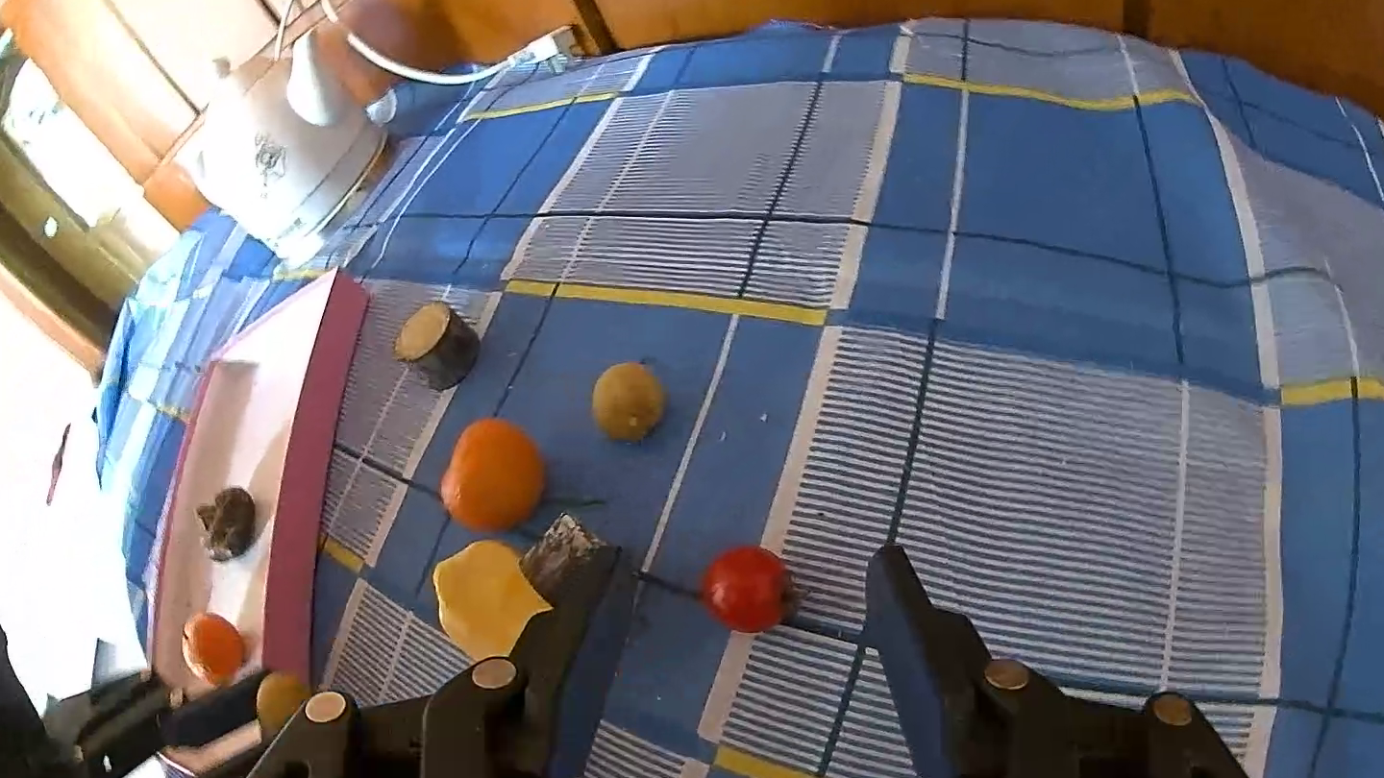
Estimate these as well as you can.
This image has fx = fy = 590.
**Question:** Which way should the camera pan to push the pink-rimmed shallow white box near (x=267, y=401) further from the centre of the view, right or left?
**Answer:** Right

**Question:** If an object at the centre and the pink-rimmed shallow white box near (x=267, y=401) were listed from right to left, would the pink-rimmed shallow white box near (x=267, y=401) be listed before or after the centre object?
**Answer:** After

